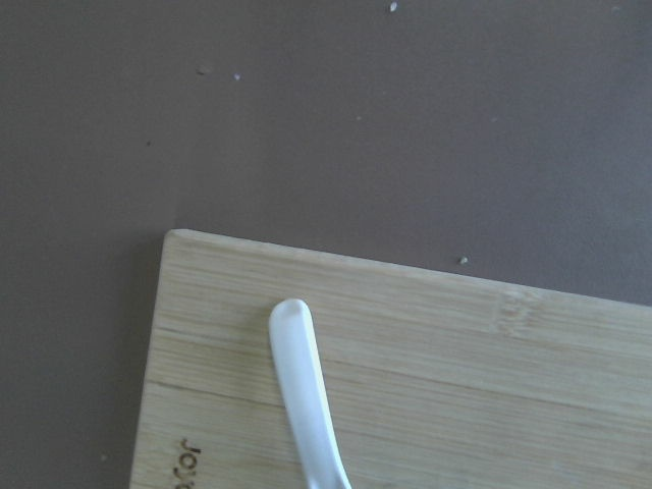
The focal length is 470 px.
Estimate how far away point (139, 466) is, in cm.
19.7
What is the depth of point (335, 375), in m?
0.19
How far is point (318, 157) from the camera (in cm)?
20.3
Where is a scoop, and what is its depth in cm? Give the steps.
Position in the image: (295, 354)
Opposite edges: (284, 401), (325, 392)
Span in the image = √((325 − 284)² + (401 − 392)²) = 42 px
Actual span ≈ 1.5 cm
Depth = focal length × actual span ÷ span in the image = 470 × 1.5 ÷ 42 = 16.8 cm
